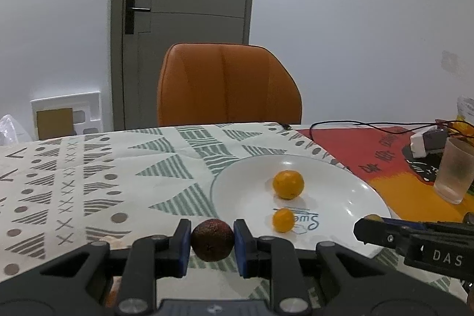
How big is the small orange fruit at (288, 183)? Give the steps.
True size ≈ 3.6 cm
Edge pixels: (288, 170), (288, 199)
Apparent size = 199 − 170 = 29 px
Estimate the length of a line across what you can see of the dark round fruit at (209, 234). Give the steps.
True size ≈ 2.1 cm
Edge pixels: (203, 221), (222, 259)
Apparent size = √((222 − 203)² + (259 − 221)²) = 42 px
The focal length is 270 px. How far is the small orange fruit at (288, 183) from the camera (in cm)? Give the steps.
Distance from the camera = focal length × true size / apparent size = 270 × 3.6 / 29 = 33.5 cm
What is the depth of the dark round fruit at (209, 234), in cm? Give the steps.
Distance from the camera = focal length × true size / apparent size = 270 × 2.1 / 42 = 13.5 cm
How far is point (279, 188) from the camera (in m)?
0.326
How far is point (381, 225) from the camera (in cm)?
16.7
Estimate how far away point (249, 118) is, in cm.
86.8
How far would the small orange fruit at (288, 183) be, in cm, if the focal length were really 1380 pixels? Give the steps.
Distance from the camera = focal length × true size / apparent size = 1380 × 3.6 / 29 = 171.3 cm
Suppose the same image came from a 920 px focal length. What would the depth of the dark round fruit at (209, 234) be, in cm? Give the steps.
Distance from the camera = focal length × true size / apparent size = 920 × 2.1 / 42 = 46.0 cm
